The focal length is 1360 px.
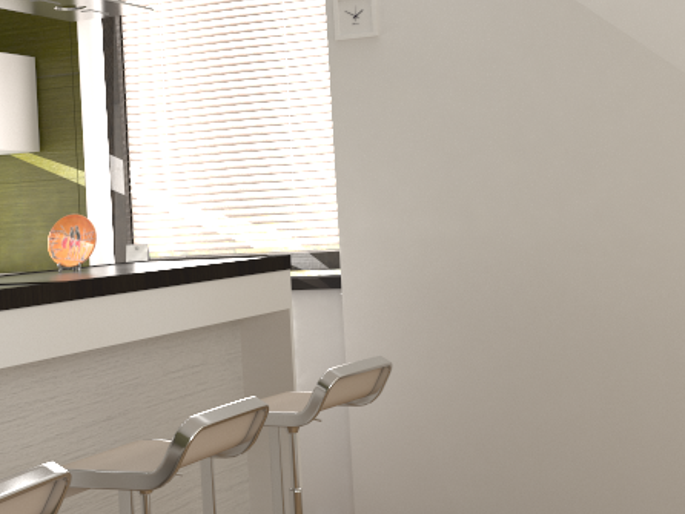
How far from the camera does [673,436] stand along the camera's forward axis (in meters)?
5.04

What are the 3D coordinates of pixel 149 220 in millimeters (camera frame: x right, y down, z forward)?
(-875, -167, 6139)

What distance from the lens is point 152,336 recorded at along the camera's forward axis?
4048 mm

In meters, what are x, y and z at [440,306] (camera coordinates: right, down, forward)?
(0.38, 0.19, 5.34)

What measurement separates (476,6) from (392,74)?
422mm

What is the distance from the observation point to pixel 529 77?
5.16 m

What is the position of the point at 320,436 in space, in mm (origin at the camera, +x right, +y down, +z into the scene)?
(-95, 739, 5674)

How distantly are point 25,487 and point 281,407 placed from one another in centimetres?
157

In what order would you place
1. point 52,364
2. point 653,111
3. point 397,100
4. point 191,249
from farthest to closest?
point 191,249, point 397,100, point 653,111, point 52,364

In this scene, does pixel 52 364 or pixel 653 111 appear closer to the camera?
pixel 52 364

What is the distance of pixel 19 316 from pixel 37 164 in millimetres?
2818

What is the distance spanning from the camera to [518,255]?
17.1ft

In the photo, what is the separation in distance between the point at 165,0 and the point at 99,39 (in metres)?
0.37

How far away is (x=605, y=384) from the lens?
5.12 meters

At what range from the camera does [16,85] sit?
594 cm

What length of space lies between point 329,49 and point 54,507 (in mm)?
3250

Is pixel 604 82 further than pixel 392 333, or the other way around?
pixel 392 333

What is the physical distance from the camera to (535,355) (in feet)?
17.1

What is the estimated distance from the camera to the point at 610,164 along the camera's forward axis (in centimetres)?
506

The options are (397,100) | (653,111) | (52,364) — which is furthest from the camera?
(397,100)

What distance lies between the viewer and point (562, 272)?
16.9ft

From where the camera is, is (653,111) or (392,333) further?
(392,333)

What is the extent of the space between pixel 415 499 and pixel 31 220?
2.16 metres
